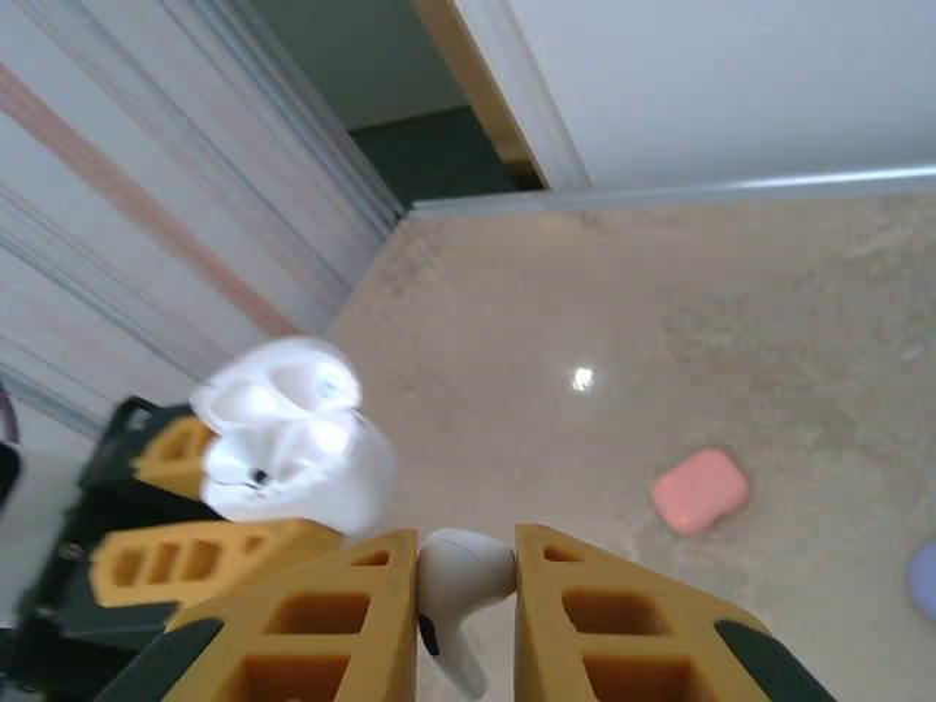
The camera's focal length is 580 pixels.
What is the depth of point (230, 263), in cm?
74.1
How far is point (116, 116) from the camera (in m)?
0.626
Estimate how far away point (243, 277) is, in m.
0.756
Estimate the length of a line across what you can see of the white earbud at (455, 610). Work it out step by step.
Actual size ≈ 2.3 cm
Edge pixels: (439, 666), (478, 534)
Size in pixels = sqrt((478 - 439)^2 + (666 - 534)^2) = 138 px
